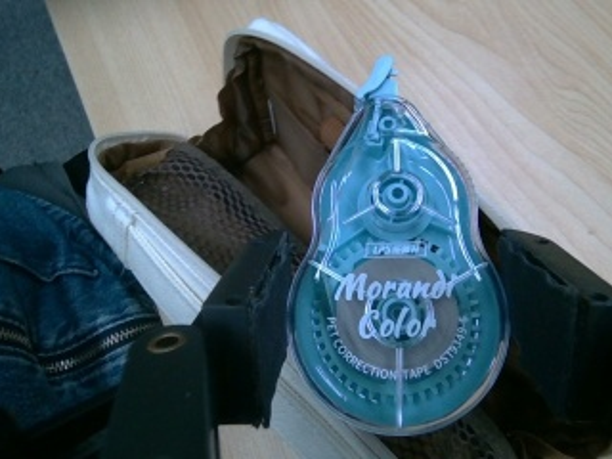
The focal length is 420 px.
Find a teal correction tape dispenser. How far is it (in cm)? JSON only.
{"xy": [400, 320], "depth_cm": 8.3}
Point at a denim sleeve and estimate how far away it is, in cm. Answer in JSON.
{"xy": [54, 308], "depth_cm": 22.0}
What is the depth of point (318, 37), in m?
0.28
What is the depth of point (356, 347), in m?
0.08
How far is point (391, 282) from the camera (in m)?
0.08
